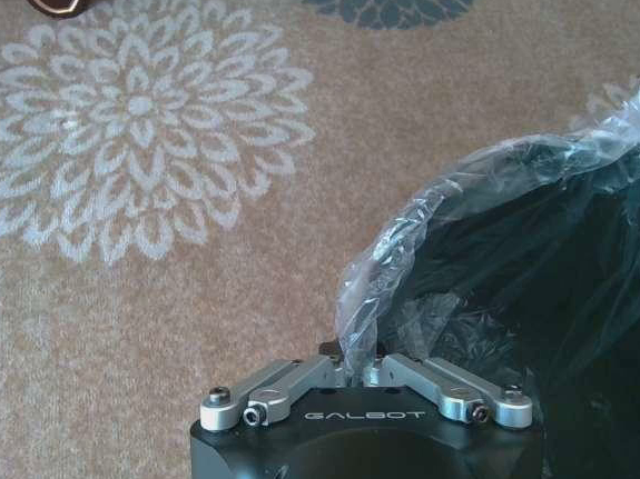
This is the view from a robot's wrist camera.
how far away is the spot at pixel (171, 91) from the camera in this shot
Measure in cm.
59.0 cm
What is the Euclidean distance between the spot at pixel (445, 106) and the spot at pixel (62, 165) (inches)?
19.5 in
